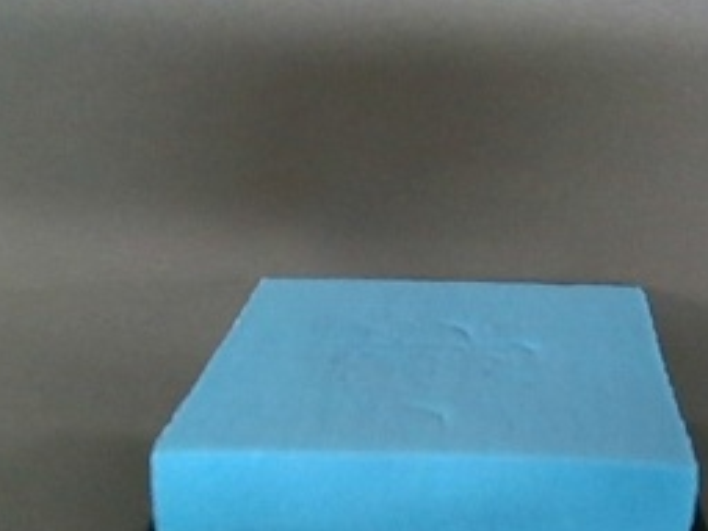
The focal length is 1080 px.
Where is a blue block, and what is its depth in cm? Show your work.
Pixel: (427, 482)
Opposite edges: (156, 518), (690, 518)
Apparent size = 690 - 156 = 534 px
True size ≈ 5.9 cm
Depth = focal length * true size / apparent size = 1080 * 5.9 / 534 = 11.9 cm
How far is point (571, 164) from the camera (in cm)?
16.9
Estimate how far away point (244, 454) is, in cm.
11.6
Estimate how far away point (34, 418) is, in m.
0.174
